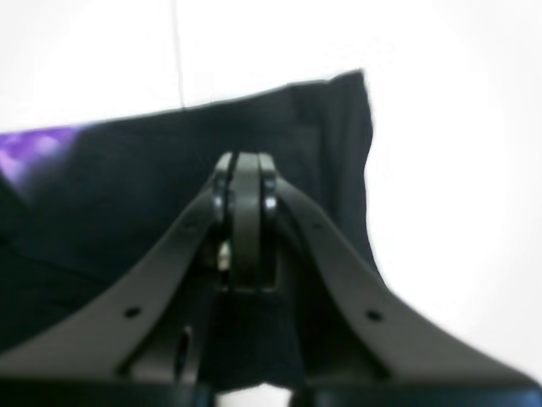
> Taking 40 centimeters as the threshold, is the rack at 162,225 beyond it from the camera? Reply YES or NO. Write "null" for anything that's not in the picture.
null
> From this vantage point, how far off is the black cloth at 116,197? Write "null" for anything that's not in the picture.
~18.7 centimeters
